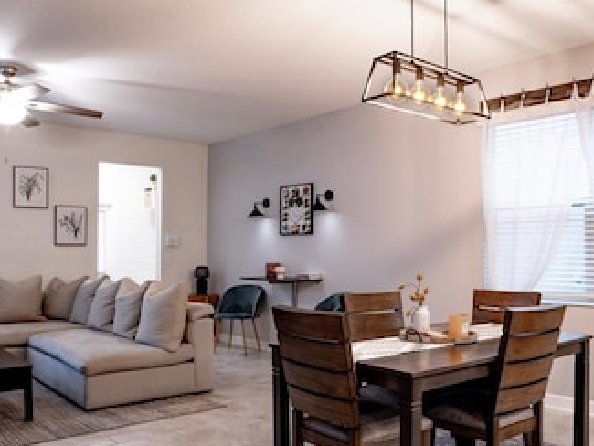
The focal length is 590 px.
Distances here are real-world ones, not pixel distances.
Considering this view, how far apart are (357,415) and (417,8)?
251cm

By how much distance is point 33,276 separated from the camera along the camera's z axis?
6301 mm

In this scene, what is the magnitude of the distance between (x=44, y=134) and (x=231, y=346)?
128 inches

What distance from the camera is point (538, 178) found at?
4311mm

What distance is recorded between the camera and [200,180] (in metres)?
7.86

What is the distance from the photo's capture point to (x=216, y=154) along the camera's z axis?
7792mm

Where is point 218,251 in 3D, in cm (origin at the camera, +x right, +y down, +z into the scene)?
(-103, 39, 769)

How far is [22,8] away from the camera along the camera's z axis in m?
3.59

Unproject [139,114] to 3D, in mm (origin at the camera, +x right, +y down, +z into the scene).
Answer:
(-1635, -1117, 6243)

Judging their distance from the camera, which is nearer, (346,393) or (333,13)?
(346,393)

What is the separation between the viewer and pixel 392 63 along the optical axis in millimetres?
2844

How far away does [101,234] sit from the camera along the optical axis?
30.2 ft

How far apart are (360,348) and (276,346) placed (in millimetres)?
386

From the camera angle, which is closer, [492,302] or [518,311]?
[518,311]

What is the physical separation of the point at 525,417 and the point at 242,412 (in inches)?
87.7

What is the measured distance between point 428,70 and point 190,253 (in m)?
5.27

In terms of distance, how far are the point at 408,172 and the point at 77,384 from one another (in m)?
3.25

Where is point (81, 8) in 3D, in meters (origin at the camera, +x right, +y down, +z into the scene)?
(-1.28, -1.26, 3.60)

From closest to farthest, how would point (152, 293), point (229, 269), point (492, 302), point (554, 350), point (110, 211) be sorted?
point (554, 350) → point (492, 302) → point (152, 293) → point (229, 269) → point (110, 211)

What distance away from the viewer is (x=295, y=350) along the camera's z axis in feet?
7.79

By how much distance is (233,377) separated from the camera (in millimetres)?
5410

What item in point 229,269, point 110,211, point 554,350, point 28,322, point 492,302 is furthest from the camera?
point 110,211

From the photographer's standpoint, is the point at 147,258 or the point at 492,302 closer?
the point at 492,302
